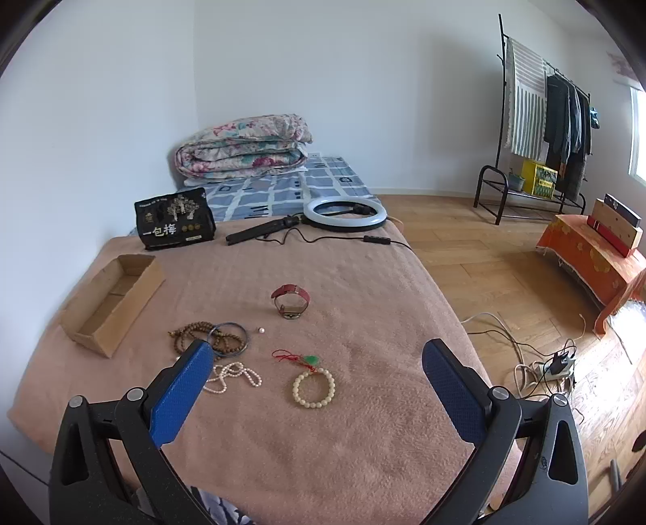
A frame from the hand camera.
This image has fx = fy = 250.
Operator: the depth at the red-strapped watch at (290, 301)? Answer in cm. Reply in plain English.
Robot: The depth at the red-strapped watch at (290, 301) is 44.4 centimetres.
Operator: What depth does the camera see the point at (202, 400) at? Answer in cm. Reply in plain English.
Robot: The distance between the camera and the point at (202, 400) comes out to 28.3 centimetres.
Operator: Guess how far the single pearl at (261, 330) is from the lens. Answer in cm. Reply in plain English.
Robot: Looking through the camera, the single pearl at (261, 330) is about 38.4 centimetres away.
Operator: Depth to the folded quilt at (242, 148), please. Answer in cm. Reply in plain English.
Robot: The distance from the camera to the folded quilt at (242, 148) is 113.5 centimetres.
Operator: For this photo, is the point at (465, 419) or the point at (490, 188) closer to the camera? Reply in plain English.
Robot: In the comparison between the point at (465, 419) and the point at (490, 188), the closer to the camera is the point at (465, 419).
